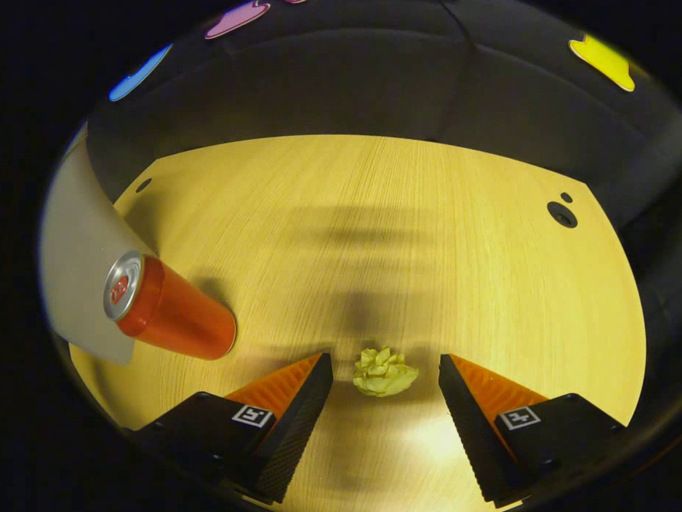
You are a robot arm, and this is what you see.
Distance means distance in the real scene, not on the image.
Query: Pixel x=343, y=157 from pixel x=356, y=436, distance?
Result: 14.5 inches or so.
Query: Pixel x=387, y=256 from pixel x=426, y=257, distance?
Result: 1.5 inches or so.
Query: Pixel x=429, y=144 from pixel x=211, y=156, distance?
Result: 16.3 inches or so.
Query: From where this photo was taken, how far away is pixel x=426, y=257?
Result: The depth is 8.2 inches.
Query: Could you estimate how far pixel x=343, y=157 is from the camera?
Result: I'd estimate 12.3 inches.
